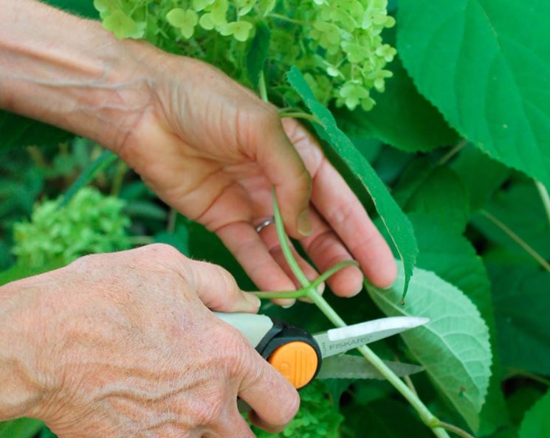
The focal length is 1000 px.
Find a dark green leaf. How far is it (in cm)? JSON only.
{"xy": [363, 175], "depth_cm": 50.4}
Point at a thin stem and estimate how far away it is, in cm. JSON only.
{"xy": [341, 323], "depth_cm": 58.3}
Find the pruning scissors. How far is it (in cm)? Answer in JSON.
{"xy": [320, 346], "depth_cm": 56.7}
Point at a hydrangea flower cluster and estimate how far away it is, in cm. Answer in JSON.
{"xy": [71, 230], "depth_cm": 93.3}
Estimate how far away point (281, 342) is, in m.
0.551
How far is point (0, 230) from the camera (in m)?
1.250
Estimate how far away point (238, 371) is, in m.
0.510
